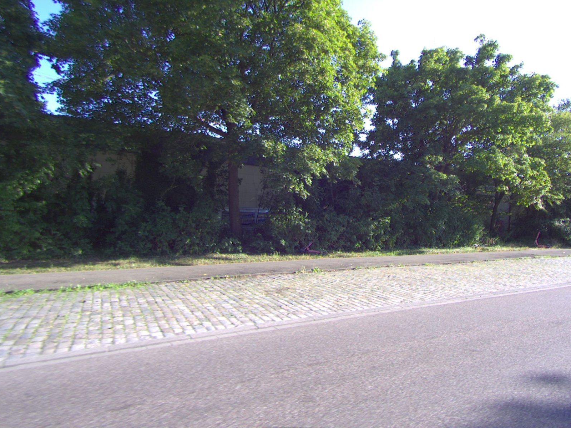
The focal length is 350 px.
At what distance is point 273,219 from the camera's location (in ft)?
50.3

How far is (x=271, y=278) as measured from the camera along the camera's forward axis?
9052mm

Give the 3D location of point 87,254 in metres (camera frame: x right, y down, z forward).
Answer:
(-6.67, 1.33, 12.04)

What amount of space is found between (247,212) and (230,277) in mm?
11044

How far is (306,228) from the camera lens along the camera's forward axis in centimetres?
1488

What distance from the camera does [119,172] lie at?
14.2 metres

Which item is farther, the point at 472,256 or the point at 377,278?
the point at 472,256

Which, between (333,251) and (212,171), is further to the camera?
(212,171)

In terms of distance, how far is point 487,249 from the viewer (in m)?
19.0

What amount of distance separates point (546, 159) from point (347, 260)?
18817 millimetres

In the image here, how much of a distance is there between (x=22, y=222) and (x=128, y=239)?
317 cm

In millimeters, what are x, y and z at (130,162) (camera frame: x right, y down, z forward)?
(-7539, -2406, 17360)

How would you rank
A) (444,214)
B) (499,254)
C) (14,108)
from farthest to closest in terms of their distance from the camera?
(444,214) → (499,254) → (14,108)

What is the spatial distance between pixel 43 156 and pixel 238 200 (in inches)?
398

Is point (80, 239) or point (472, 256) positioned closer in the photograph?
point (80, 239)

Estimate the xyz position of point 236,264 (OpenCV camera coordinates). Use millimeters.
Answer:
(-1583, 1575, 11427)

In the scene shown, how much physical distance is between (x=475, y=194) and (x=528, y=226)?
4.81m

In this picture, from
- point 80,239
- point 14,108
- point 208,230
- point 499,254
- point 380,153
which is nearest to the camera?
point 14,108

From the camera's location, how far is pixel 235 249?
1439cm

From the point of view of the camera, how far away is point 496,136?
19.3 metres

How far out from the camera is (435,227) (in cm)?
1947

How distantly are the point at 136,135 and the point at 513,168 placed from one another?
20.7 metres

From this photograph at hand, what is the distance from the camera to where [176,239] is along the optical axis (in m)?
13.9
